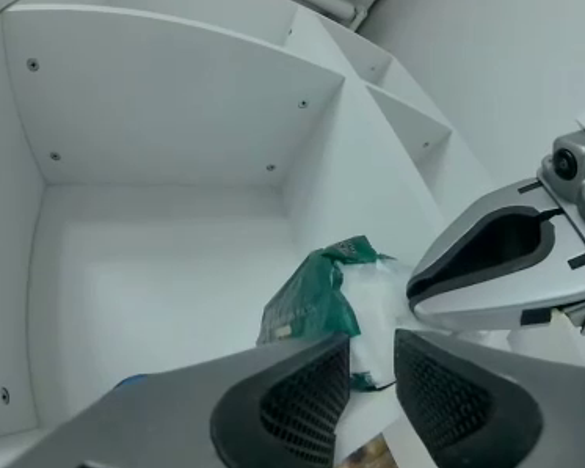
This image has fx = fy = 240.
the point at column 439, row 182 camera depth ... 42 centimetres
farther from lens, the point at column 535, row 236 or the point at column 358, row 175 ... The point at column 358, row 175
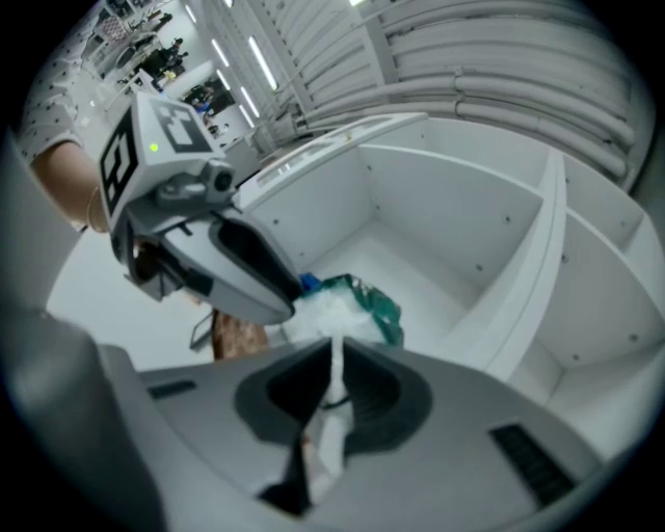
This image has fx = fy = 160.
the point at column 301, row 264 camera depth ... 47 centimetres
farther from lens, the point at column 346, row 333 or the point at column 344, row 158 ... The point at column 344, row 158
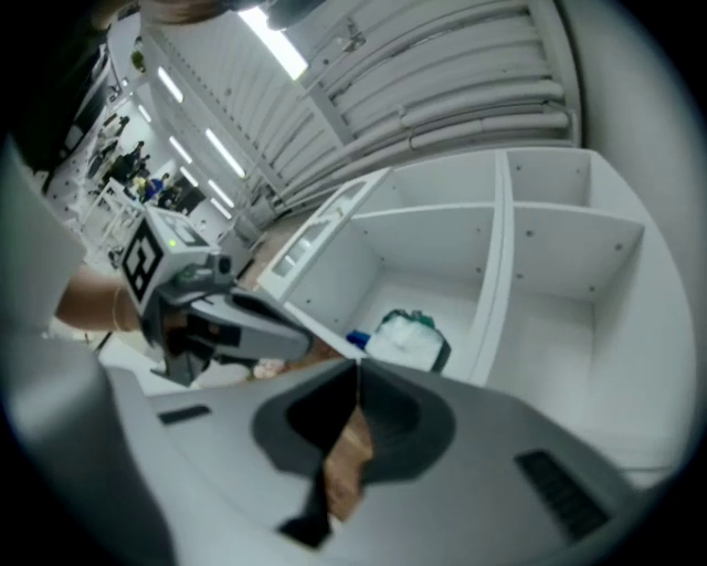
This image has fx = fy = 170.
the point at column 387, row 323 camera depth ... 22 centimetres
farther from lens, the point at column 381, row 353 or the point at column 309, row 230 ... The point at column 309, row 230
